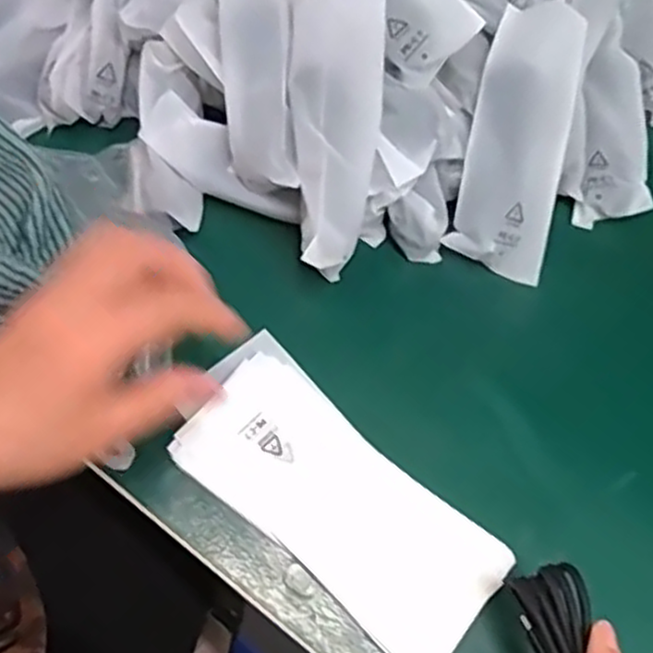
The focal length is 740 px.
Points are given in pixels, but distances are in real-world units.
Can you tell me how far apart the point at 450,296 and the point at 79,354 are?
0.254m

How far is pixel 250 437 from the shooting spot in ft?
1.296

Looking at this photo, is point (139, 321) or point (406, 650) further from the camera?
point (406, 650)

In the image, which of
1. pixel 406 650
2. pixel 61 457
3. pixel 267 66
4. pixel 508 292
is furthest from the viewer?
pixel 508 292

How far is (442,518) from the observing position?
1.300 ft

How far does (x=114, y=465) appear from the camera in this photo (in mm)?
375

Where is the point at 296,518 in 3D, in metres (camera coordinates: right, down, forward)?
(-0.016, 0.103, 0.390)

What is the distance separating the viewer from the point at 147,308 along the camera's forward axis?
1.006 ft

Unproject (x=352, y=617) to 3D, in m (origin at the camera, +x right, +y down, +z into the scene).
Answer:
(0.013, 0.150, 0.374)

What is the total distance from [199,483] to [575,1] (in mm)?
358

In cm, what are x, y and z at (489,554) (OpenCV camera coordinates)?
(8.5, 11.9, 38.6)

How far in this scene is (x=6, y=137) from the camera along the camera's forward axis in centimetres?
42.5

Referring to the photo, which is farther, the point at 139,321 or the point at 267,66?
the point at 267,66

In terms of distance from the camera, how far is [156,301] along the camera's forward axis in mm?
309

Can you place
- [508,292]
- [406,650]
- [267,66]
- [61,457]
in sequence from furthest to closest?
[508,292], [267,66], [406,650], [61,457]

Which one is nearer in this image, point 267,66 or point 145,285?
point 145,285

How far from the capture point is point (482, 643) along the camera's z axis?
1.237ft

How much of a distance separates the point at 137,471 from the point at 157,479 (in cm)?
1.2

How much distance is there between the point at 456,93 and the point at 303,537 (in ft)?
0.908

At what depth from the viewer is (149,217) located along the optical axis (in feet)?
1.424

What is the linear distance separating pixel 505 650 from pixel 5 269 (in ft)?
1.096

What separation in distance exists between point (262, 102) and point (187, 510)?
0.230 metres

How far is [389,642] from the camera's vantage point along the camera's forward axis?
0.368m
